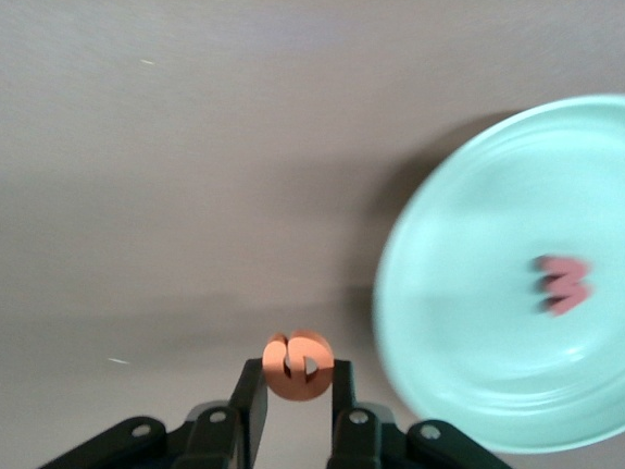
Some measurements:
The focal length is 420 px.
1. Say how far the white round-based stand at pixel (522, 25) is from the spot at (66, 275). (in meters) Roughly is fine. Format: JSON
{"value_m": null}
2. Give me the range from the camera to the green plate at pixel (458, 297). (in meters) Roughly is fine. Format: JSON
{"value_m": 0.23}
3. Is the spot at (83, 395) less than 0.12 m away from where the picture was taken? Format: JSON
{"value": false}
